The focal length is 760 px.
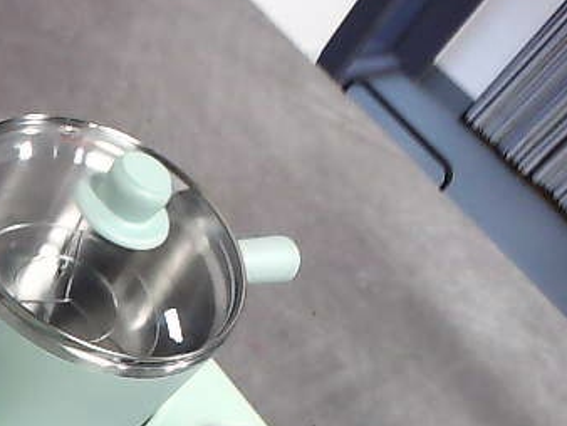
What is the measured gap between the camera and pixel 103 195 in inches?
13.74

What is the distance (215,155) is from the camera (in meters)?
0.758

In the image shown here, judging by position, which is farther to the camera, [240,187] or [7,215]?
[240,187]

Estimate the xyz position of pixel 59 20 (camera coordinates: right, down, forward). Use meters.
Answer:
(-0.223, -0.191, 0.761)

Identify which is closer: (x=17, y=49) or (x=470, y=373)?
(x=17, y=49)

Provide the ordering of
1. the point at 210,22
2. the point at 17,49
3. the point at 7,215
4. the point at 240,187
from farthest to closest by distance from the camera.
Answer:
the point at 210,22 → the point at 240,187 → the point at 17,49 → the point at 7,215

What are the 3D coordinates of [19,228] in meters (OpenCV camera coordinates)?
(-0.137, 0.008, 0.385)

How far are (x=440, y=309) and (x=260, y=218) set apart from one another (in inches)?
8.57

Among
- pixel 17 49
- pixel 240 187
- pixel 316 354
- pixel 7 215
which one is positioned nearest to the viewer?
pixel 7 215

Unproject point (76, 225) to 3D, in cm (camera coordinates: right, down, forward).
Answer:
(-10.6, 0.6, 38.3)

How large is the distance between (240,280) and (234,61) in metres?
0.564

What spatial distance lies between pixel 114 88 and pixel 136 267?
383mm

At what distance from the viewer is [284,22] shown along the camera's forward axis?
147.1 cm

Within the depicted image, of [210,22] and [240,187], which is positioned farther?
[210,22]

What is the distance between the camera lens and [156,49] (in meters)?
0.836

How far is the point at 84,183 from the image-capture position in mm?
356

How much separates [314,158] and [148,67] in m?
0.208

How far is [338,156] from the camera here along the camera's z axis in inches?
35.51

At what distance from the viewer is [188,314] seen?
0.390 meters

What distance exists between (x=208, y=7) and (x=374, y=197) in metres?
0.326

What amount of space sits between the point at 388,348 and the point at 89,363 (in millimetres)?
425

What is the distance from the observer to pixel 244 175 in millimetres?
762

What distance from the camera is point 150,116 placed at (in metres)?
0.738
